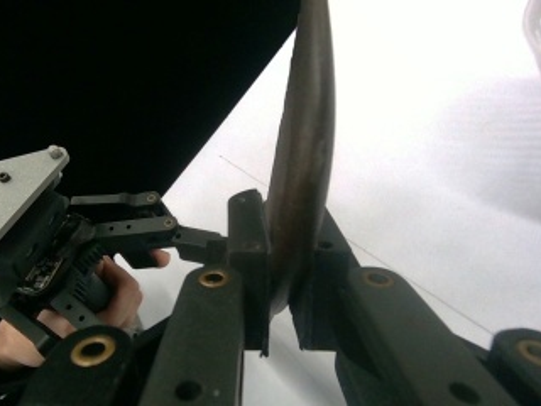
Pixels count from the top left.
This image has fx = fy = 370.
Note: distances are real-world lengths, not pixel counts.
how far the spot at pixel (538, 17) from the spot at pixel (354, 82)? 20.0 cm
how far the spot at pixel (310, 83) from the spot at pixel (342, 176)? 26.4 cm
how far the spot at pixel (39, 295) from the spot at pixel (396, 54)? 35.7 cm
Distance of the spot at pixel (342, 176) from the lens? 32.6 cm
